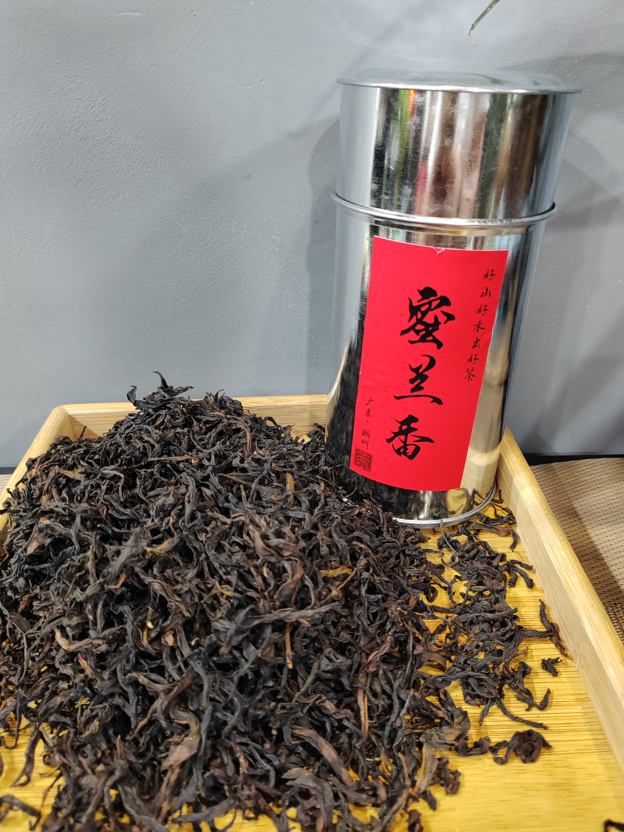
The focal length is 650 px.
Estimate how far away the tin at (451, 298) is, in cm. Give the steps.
Opposite edges: (454, 71), (420, 528)
True size ≈ 23.0 cm
Apparent size = √((454 − 420)² + (528 − 71)²) = 458 px
Distance from the camera = focal length × true size ÷ apparent size = 650 × 23.0 ÷ 458 = 32.6 cm
